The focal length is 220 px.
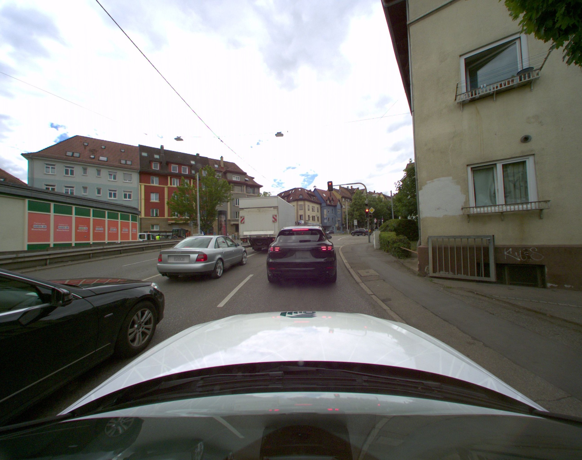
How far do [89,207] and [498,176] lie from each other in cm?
2060

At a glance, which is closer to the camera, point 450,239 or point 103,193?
point 450,239

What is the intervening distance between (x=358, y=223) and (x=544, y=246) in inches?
2407

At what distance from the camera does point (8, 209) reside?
33.6 ft

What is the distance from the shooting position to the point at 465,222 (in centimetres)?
576

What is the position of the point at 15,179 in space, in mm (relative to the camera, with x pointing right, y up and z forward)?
(-52218, 9076, 40710)

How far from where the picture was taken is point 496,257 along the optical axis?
210 inches

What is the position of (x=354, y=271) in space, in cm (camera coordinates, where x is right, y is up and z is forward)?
(200, -140, 726)

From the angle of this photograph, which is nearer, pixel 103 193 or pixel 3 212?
pixel 3 212

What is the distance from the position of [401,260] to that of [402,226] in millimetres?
8785

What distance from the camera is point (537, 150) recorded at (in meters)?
5.04

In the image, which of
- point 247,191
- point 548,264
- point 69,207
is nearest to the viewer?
point 548,264

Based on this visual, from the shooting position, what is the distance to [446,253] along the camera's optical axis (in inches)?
231

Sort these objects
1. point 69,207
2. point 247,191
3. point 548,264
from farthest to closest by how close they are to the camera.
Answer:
point 247,191, point 69,207, point 548,264

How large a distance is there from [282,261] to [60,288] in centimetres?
420

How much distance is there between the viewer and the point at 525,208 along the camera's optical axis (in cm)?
501

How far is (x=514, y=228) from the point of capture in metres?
5.25

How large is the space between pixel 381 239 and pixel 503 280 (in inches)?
246

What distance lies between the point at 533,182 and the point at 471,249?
1.97 m

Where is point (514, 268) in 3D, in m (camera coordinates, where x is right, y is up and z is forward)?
(5.32, -0.95, 5.28)

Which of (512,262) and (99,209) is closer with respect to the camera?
(512,262)

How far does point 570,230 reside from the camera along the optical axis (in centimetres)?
474

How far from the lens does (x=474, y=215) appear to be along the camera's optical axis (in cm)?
568
